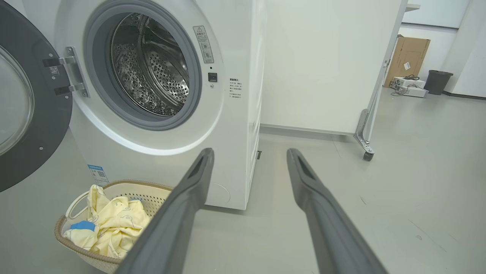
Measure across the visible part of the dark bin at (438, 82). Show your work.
Real size ~ 22.3 cm
Opposite edges: (427, 79), (445, 84)
Apparent size = sqrt((445 - 427)**2 + (84 - 79)**2) = 19 px
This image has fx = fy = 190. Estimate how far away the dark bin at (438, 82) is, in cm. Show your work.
Depth = focal length * real size / apparent size = 190 * 22.3 / 19 = 223.0 cm
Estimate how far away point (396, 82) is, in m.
2.355
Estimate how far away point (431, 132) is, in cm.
130.7
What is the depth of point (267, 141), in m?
1.133
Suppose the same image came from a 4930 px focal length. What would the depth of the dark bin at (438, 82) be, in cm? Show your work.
Depth = focal length * real size / apparent size = 4930 * 22.3 / 19 = 5786.3 cm
